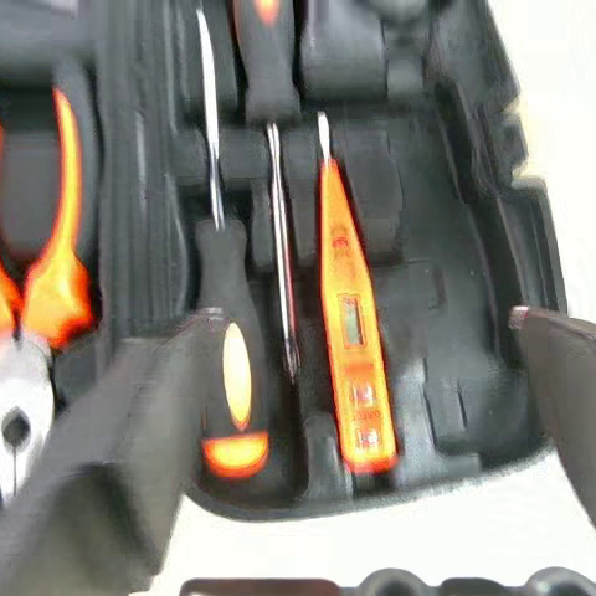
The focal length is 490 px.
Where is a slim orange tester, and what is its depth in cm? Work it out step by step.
Position in the image: (354, 349)
Edge pixels: (321, 297), (372, 290)
Size in pixels = sqrt((372 - 321)^2 + (297 - 290)^2) = 51 px
Actual size ≈ 1.7 cm
Distance from the camera = focal length * actual size / size in pixels = 490 * 1.7 / 51 = 16.3 cm
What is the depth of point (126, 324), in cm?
14.9
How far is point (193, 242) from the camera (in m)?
0.17
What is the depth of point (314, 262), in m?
0.17
